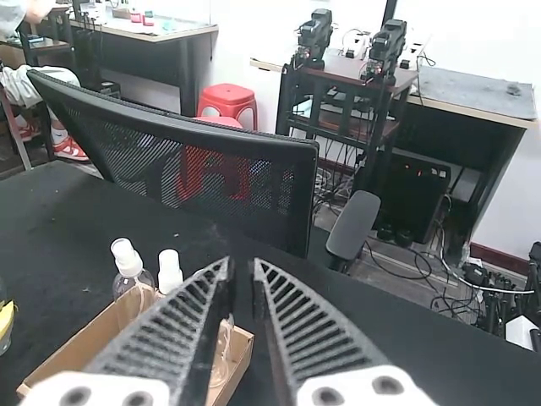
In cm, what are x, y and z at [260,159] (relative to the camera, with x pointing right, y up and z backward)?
(-0.6, 4.6, -44.4)

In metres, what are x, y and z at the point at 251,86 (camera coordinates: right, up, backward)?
(-0.073, 0.584, -1.983)

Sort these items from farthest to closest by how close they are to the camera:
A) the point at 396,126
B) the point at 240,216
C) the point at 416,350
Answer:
the point at 396,126, the point at 240,216, the point at 416,350

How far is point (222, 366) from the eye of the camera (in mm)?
383

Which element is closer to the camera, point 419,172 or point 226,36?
point 419,172

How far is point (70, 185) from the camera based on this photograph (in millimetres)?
654

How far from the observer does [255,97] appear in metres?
1.989

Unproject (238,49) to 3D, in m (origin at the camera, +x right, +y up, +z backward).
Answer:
(-0.134, 0.752, -1.923)

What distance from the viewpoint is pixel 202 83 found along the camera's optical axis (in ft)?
7.014

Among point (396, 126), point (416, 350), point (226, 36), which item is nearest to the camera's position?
point (416, 350)

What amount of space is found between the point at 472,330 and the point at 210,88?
5.655ft

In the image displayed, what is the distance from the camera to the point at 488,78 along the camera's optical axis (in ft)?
4.512

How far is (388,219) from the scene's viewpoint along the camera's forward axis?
1.575 meters

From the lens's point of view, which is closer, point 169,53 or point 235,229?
point 235,229

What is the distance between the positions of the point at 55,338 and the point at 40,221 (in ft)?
0.731

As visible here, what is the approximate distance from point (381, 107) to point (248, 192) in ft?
2.247

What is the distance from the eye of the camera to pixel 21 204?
0.605 metres

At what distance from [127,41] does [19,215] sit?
1762 mm

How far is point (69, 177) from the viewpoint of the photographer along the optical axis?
2.209 ft

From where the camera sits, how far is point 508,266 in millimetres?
1526

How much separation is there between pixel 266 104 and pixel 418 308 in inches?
64.68

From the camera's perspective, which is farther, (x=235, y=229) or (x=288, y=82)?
(x=288, y=82)

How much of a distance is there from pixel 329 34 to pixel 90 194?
34.02 inches
